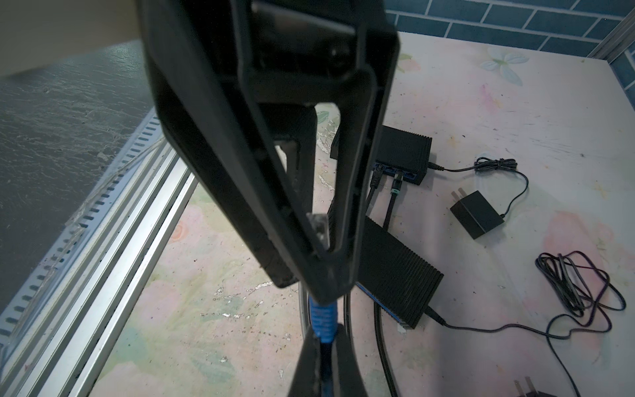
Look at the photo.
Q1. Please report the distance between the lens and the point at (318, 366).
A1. approx. 7.2 cm

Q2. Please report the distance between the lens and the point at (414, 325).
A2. approx. 22.6 cm

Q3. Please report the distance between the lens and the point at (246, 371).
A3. approx. 23.5 cm

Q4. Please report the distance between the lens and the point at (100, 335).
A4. approx. 25.0 cm

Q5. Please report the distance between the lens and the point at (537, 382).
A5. approx. 23.4 cm

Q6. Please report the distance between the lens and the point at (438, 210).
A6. approx. 31.7 cm

